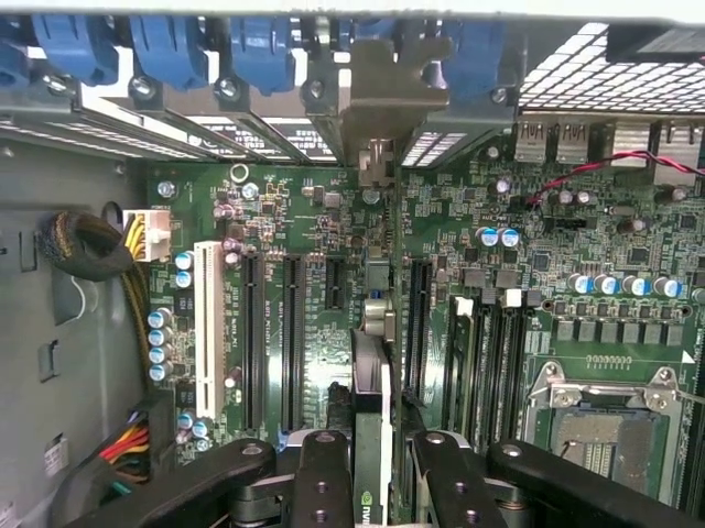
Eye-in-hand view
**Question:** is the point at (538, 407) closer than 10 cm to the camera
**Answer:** nope

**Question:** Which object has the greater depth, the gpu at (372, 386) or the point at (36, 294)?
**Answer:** Farther: the point at (36, 294)

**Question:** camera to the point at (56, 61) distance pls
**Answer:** 8.9 cm or so.

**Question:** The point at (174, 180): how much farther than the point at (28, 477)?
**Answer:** By about 5.6 cm.

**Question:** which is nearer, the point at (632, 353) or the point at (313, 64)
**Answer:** Pretty sure it's the point at (313, 64).

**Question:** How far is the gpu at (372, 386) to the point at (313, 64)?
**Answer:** It comes to 8.7 cm.

